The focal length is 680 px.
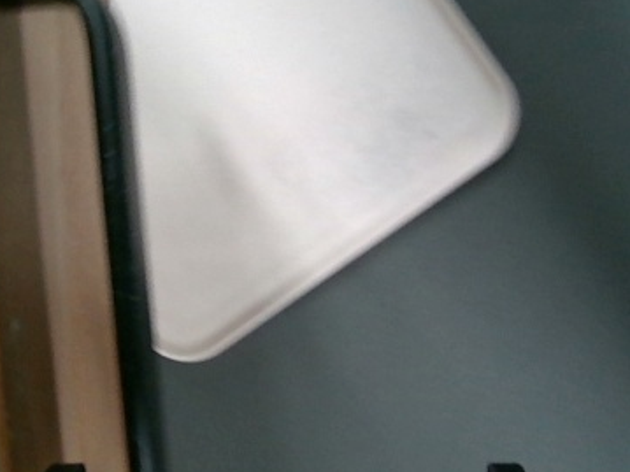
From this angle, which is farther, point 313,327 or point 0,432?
point 313,327

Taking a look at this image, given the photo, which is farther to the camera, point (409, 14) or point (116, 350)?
point (409, 14)

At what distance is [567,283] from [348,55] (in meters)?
0.197

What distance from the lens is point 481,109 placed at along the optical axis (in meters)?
0.417

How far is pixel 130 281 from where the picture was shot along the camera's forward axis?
0.571ft

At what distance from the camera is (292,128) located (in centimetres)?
42.9

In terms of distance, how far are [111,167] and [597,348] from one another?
345mm

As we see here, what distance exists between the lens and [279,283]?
17.10 inches

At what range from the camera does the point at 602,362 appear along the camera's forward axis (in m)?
0.417

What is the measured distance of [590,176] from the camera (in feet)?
1.355

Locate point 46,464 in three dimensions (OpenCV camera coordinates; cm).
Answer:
(-7.0, 6.0, 17.7)

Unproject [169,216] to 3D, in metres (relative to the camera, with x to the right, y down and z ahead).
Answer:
(-0.094, -0.012, 0.439)

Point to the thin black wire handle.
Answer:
(121, 299)

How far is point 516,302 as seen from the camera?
0.420 metres

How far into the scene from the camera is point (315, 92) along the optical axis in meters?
0.426

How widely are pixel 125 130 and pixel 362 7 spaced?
0.928 feet

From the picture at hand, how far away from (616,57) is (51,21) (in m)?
0.340
